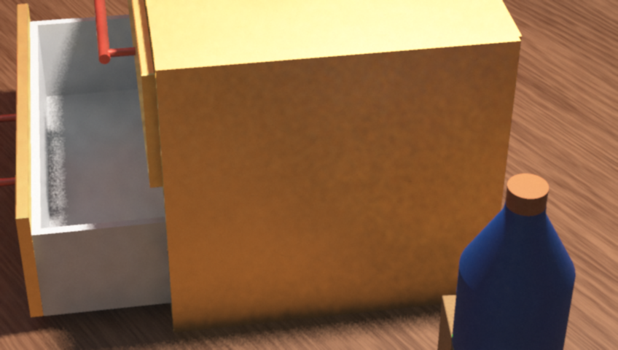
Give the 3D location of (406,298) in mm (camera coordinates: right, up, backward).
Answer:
(95, -121, -1336)

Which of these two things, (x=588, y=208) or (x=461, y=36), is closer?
(x=461, y=36)

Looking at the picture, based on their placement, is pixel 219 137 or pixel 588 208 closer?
pixel 219 137

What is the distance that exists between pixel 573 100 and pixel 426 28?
0.498 m

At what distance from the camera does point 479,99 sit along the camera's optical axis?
3.957 feet

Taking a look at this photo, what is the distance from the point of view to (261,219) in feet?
4.092

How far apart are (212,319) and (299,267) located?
0.100 meters

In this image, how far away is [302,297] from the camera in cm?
131.3

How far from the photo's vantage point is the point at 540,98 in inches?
64.59

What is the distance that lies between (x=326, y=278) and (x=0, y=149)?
0.458m

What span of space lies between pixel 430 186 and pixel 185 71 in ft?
0.863

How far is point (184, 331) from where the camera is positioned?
1314 mm

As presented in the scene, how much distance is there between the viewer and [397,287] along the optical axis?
1326 millimetres

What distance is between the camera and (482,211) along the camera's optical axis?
1285mm

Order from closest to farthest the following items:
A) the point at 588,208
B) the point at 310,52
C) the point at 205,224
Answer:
the point at 310,52 < the point at 205,224 < the point at 588,208

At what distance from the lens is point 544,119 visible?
160.6cm

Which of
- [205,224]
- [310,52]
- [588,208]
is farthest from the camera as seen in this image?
[588,208]

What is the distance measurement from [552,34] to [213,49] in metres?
0.721

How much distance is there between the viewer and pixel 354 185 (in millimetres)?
1241

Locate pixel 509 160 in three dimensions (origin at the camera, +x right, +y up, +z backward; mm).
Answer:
(226, 17, -1541)

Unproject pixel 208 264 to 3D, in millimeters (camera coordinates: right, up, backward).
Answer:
(-94, -83, -1268)

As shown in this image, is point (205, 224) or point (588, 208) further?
point (588, 208)

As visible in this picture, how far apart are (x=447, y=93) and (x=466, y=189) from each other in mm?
111
